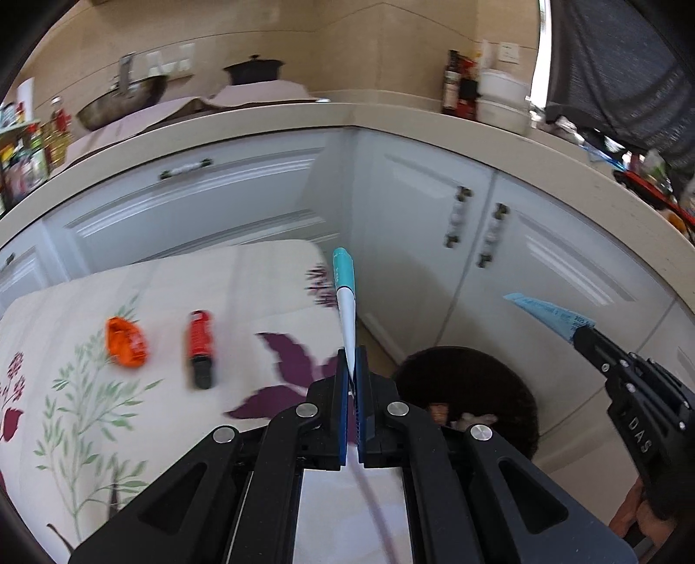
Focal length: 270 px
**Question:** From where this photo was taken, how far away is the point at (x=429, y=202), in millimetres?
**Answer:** 491 millimetres or so.

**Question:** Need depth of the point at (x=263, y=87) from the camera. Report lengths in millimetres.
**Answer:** Around 535 millimetres.

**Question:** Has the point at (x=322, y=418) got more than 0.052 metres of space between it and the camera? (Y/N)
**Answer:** Y

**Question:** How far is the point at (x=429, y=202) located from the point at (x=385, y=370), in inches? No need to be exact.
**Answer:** That's roughly 22 inches.

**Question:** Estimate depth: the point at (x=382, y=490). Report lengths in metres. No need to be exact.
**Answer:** Close to 0.13 metres.

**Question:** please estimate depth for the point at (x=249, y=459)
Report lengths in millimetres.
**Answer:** I'd estimate 64 millimetres.

